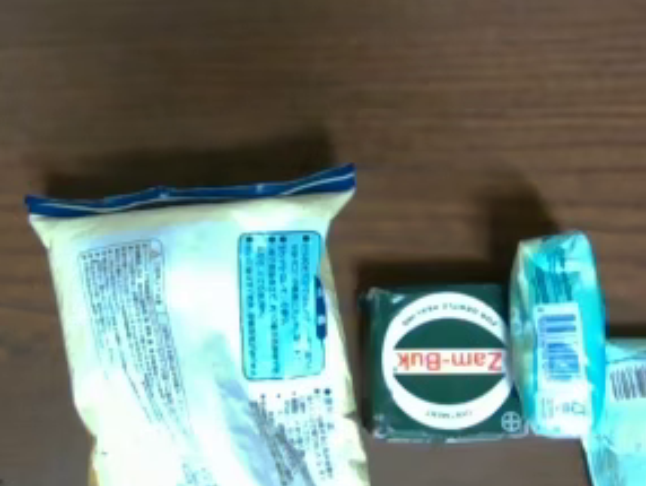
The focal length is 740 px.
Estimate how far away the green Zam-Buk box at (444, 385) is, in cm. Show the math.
Physical size ≈ 6.1 cm
Endpoints: (439, 288), (447, 440)
Apparent size = √((447 - 439)² + (440 - 288)²) = 152 px
Distance = focal length × physical size / apparent size = 740 × 6.1 / 152 = 29.7 cm
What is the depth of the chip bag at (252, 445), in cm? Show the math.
Physical size ≈ 10.7 cm
Endpoints: (93, 464), (358, 434)
Apparent size = √((358 - 93)² + (464 - 434)²) = 267 px
Distance = focal length × physical size / apparent size = 740 × 10.7 / 267 = 29.7 cm
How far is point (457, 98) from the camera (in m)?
0.336
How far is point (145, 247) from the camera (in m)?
0.289
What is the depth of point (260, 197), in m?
0.295
